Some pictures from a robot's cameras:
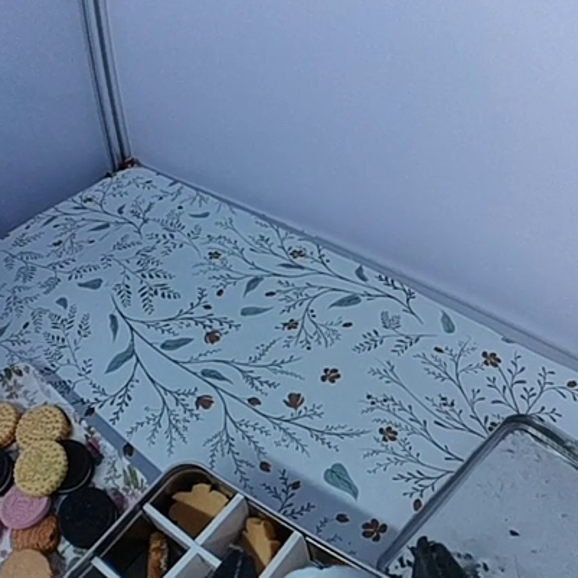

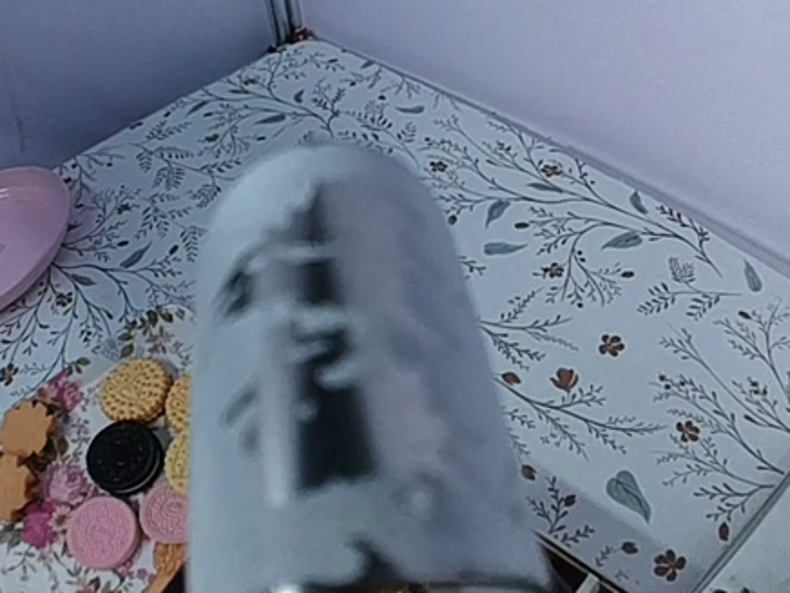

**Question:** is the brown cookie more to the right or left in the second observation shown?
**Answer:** left

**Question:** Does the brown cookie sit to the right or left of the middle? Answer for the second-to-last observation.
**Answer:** left

